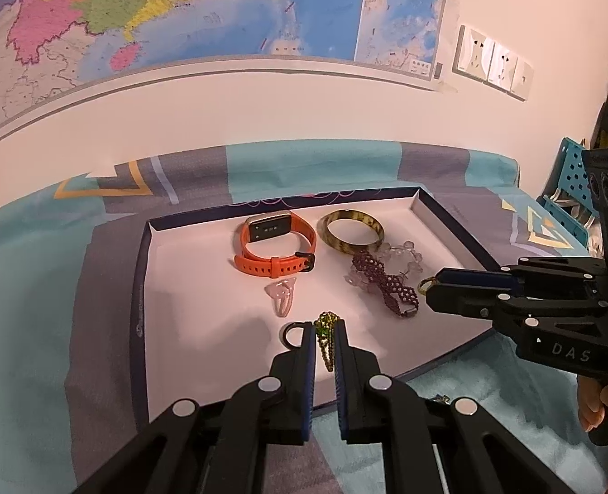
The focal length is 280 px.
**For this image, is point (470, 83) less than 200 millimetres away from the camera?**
no

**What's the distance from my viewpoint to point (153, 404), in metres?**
roughly 0.124 metres

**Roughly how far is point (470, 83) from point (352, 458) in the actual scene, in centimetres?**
roughly 52.9 centimetres

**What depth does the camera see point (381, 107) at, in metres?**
roughly 0.352 metres

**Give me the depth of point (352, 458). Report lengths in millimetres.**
roughly 124 millimetres

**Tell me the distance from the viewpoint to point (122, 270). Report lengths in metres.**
roughly 0.212 metres

